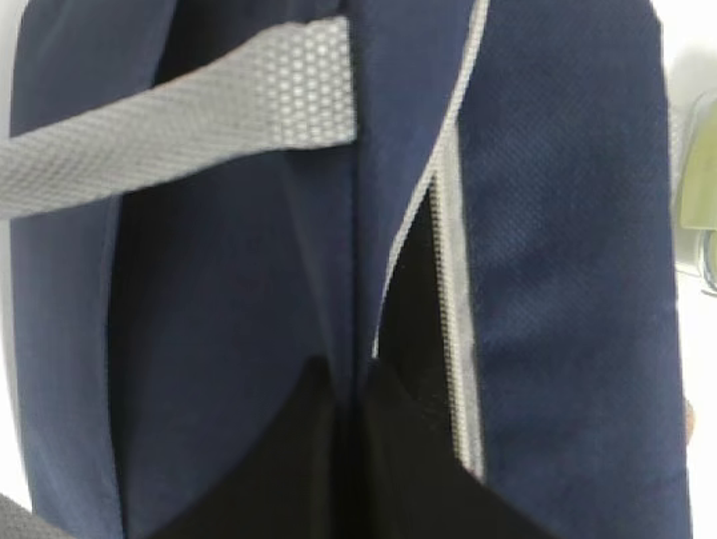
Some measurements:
| real distance the zipper seen at (456, 286) to point (352, 391) | 1 inch |
| the zipper seen at (456, 286) z-depth | 5 inches |
| distance point (633, 287) to point (492, 59) | 2 inches |
| camera range to point (564, 338) | 5 inches |
| point (496, 174) distance to camera | 5 inches |
| camera depth of point (567, 14) | 5 inches |
